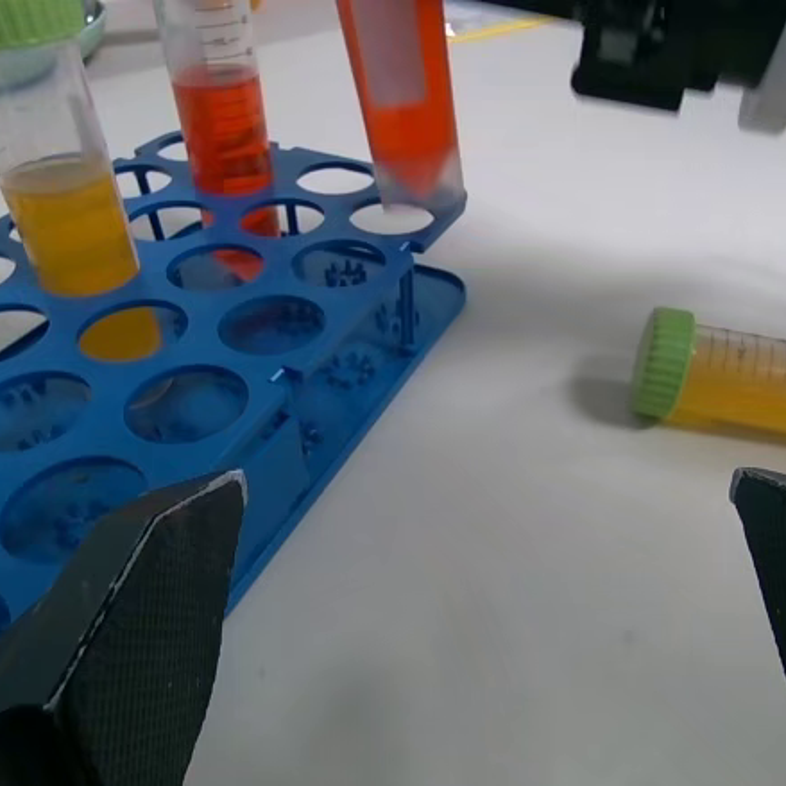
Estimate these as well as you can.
the green cap @ (668,335) distance from lens (cm): 21
the green cap @ (668,335) size along longest axis (cm): 3
